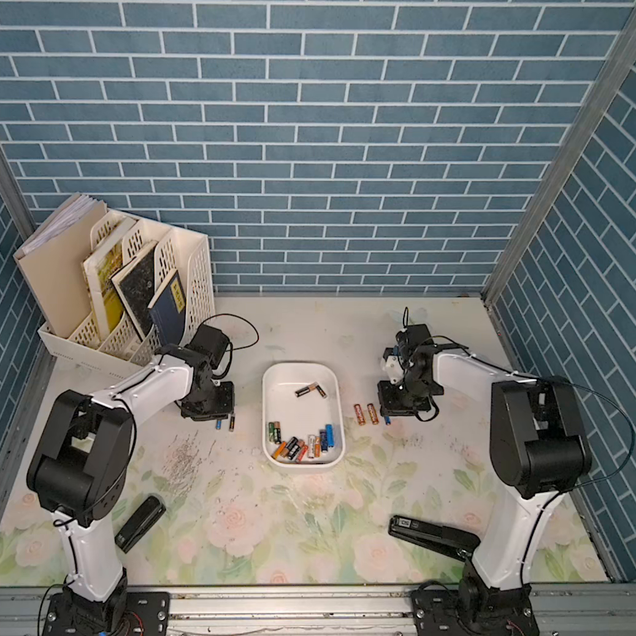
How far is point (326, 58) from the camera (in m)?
0.817
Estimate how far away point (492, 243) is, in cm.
114.4
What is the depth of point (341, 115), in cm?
89.8
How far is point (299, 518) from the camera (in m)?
0.861
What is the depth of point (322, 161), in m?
0.976
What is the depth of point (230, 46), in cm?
80.2
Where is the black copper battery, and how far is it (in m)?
(302, 390), 1.028 m
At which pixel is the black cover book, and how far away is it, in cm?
(134, 284), 99.3 cm
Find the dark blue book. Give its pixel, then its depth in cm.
(170, 308), 105.5 cm
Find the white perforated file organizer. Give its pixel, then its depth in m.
(148, 280), 1.018 m
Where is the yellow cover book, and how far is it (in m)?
(106, 303), 0.996 m
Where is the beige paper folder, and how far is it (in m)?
(51, 257), 0.906 m
